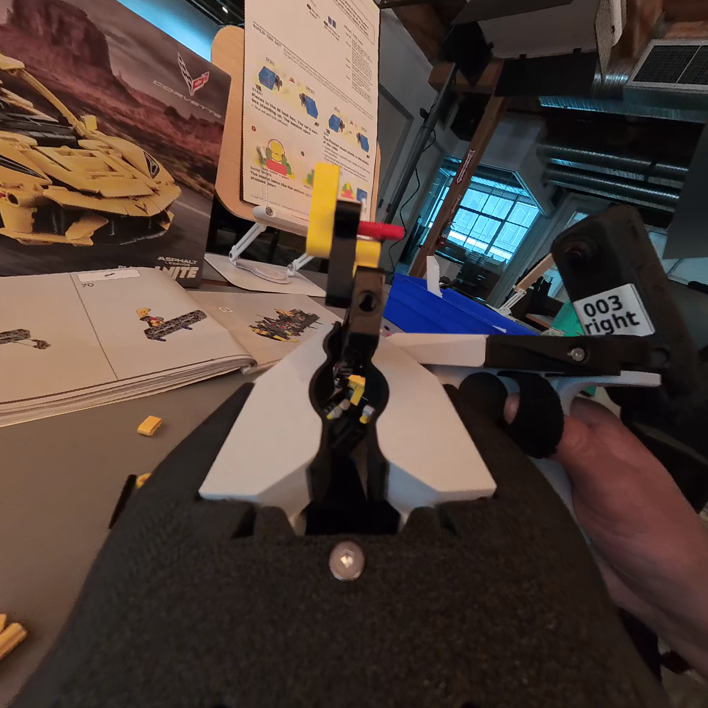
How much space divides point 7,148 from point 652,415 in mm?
524

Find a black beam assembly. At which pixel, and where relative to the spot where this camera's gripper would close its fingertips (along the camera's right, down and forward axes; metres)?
(364,302), offset (0.003, 0.000, -0.067)

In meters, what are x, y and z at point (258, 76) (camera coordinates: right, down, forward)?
(-0.135, -0.391, 0.419)

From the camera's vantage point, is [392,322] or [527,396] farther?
[392,322]

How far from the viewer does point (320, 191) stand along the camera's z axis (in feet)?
0.314

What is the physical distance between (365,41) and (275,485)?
2.596 feet

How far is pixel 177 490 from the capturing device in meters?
0.064

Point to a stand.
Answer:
[229, 126]

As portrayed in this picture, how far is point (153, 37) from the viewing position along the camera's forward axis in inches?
11.22

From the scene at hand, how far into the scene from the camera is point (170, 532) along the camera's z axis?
57 mm

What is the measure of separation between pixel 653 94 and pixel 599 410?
3950 mm

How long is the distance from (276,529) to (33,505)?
0.591ft

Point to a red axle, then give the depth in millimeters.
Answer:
(379, 230), 98 millimeters

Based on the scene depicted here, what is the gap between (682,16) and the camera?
2726 mm

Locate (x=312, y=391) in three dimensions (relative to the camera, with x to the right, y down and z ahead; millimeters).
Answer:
(-13, 11, 92)

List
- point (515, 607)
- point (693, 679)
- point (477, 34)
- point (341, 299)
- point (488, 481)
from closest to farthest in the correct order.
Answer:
point (515, 607), point (488, 481), point (341, 299), point (693, 679), point (477, 34)

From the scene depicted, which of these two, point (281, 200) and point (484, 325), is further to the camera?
point (484, 325)

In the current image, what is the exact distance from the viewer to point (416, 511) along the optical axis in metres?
0.060

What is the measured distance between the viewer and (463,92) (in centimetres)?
487.9

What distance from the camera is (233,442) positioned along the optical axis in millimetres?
75

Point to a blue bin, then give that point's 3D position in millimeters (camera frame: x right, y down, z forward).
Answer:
[440, 306], at (171, -93, 586)
